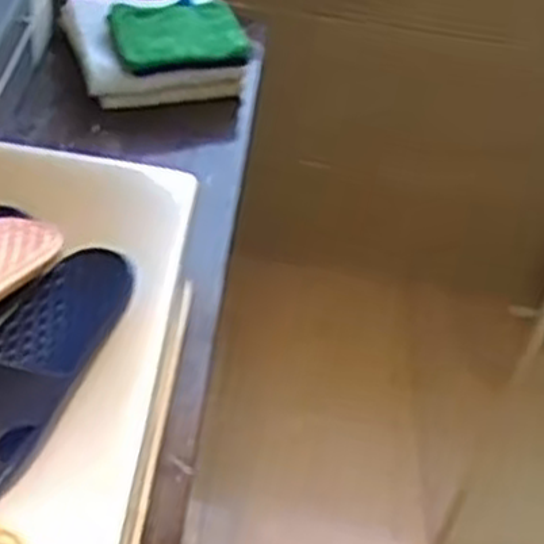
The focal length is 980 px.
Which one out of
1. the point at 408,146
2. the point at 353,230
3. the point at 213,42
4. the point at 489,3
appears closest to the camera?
the point at 213,42

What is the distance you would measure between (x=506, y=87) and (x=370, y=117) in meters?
0.21

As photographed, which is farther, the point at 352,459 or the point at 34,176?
the point at 352,459

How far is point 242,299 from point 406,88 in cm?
56.4

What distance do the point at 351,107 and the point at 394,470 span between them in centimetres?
89.2

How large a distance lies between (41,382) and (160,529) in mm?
173

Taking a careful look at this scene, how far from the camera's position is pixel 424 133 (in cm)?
159.8

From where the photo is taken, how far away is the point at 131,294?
30.61 inches

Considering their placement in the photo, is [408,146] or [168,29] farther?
[408,146]

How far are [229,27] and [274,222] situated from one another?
2.298 ft

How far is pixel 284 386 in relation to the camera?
2026 millimetres

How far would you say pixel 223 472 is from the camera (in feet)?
6.90

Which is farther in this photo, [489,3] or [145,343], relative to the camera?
[489,3]

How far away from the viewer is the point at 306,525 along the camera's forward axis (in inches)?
85.83

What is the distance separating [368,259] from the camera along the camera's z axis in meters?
1.82

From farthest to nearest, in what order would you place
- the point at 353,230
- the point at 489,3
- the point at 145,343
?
the point at 353,230, the point at 489,3, the point at 145,343

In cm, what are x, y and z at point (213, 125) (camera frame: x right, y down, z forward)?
(-6.9, -17.3, 114.2)

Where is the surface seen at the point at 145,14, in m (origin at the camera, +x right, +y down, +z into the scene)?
(-0.142, -0.292, 1.082)

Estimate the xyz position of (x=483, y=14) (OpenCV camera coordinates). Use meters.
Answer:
(0.294, -0.359, 1.371)

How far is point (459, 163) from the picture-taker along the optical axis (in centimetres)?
165.5

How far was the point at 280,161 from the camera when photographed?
165.4 cm

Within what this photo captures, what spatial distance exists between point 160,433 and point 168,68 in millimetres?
426

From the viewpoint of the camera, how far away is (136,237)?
79.7 cm
